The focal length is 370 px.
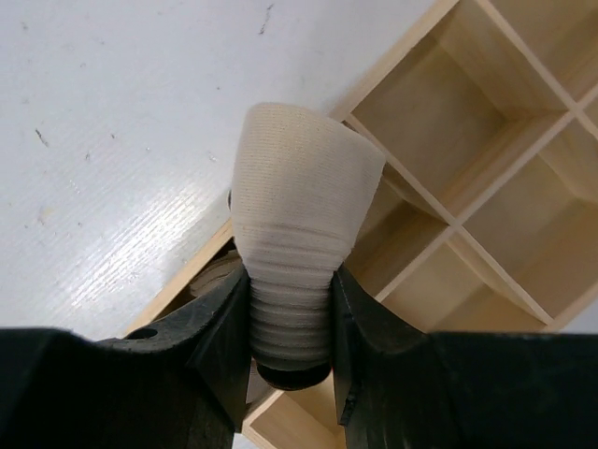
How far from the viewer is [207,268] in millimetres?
182

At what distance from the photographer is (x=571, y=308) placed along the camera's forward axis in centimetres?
18.5

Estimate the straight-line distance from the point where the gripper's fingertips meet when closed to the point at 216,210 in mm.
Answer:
97

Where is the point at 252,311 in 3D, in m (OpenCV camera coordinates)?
(-0.018, 0.030, 0.122)

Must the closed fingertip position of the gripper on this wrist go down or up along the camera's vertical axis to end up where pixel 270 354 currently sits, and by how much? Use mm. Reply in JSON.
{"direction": "down", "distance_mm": 24}

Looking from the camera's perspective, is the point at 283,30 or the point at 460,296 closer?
the point at 283,30

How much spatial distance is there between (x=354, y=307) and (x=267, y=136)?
2.56 inches

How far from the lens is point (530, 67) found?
0.561 ft

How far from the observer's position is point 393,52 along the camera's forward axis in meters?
0.166

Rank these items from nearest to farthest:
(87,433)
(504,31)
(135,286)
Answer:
(87,433) < (504,31) < (135,286)

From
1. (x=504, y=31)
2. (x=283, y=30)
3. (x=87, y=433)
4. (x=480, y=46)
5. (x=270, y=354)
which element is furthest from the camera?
(x=283, y=30)

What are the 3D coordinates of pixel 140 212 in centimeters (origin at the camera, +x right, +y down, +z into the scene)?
(-10.3, -0.6, 22.7)

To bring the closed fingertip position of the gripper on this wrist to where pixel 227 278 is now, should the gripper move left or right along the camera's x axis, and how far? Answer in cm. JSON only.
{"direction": "left", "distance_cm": 2.0}

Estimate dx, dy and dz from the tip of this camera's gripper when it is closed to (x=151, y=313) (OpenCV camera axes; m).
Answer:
(-0.071, 0.026, 0.031)

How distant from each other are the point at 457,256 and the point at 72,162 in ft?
0.805

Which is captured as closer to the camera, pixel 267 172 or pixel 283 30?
pixel 267 172

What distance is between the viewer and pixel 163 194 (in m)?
0.225

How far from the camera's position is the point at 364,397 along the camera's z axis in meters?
0.065

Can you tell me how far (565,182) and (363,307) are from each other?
0.201 m

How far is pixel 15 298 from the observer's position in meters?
0.236

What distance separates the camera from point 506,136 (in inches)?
8.14

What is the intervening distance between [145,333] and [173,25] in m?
0.194

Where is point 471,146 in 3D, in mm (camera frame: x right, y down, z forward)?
(100, -46, 222)

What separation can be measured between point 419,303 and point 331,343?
0.131 meters

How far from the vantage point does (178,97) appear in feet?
0.707

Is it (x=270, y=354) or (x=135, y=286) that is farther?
(x=135, y=286)
